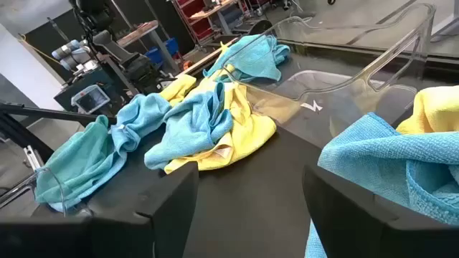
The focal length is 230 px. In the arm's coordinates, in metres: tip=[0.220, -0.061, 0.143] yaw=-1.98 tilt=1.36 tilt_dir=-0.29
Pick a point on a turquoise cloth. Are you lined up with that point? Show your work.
Turquoise cloth: pixel (402, 165)
Where the gripper would land, going straight down: below the picture
Gap right in the picture ≈ 0.081 m
Gap up in the picture ≈ 0.044 m
Picture right, in the arm's axes = (cos(yaw), sin(yaw)) = (cos(-1.98), sin(-1.98)) = (-0.398, -0.917)
Picture up, in the arm's axes = (-sin(yaw), cos(yaw)) = (0.917, -0.398)
Move = gap right × picture right + gap up × picture up = 0.081 × (-0.398, -0.917) + 0.044 × (0.917, -0.398) = (0.008, -0.092) m
Target = tip + move = (0.220, -0.061) + (0.008, -0.092) = (0.228, -0.153) m
Length of the move = √(0.008² + (-0.092)²) = 0.092 m
Lined up (within 0.02 m)? 0.092 ≥ 0.02, so no
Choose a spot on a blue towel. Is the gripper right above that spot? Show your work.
Blue towel: pixel (198, 120)
Where the gripper would land, going straight down: below the picture
Gap right in the picture ≈ -0.131 m
Gap up in the picture ≈ 0.274 m
Picture right, in the arm's axes = (cos(yaw), sin(yaw)) = (cos(-1.98), sin(-1.98)) = (-0.398, -0.917)
Picture up, in the arm's axes = (-sin(yaw), cos(yaw)) = (0.917, -0.398)
Move = gap right × picture right + gap up × picture up = -0.131 × (-0.398, -0.917) + 0.274 × (0.917, -0.398) = (0.303, 0.011) m
Target = tip + move = (0.220, -0.061) + (0.303, 0.011) = (0.523, -0.050) m
Length of the move = √(0.303² + 0.011²) = 0.303 m
Lined up (within 0.02 m)? 0.303 ≥ 0.02, so no
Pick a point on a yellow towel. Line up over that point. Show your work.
Yellow towel: pixel (434, 117)
Where the gripper would land, going straight down: below the picture
Gap right in the picture ≈ 0.139 m
Gap up in the picture ≈ 0.104 m
Picture right, in the arm's axes = (cos(yaw), sin(yaw)) = (cos(-1.98), sin(-1.98)) = (-0.398, -0.917)
Picture up, in the arm's axes = (-sin(yaw), cos(yaw)) = (0.917, -0.398)
Move = gap right × picture right + gap up × picture up = 0.139 × (-0.398, -0.917) + 0.104 × (0.917, -0.398) = (0.040, -0.169) m
Target = tip + move = (0.220, -0.061) + (0.040, -0.169) = (0.260, -0.230) m
Length of the move = √(0.040² + (-0.169)²) = 0.174 m
Lined up before moving (within 0.02 m)? 0.174 ≥ 0.02, so no
